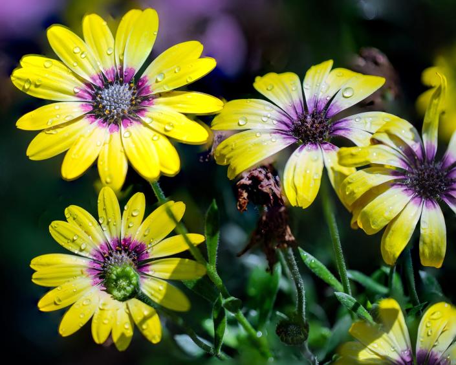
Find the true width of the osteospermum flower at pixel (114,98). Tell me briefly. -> Best guess: 0.058 m.
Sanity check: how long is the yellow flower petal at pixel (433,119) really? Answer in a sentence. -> It's about 0.024 m long.
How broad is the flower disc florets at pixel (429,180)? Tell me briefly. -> Just about 0.013 m.
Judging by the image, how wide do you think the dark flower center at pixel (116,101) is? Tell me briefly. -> Roughly 0.014 m.
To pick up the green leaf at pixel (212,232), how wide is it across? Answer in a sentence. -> I'd estimate 0.004 m.
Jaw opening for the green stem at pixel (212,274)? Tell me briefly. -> About 0.003 m, judging by the image.
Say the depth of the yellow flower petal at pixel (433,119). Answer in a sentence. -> It's about 0.257 m away.
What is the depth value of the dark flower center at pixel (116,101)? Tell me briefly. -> 0.263 m.
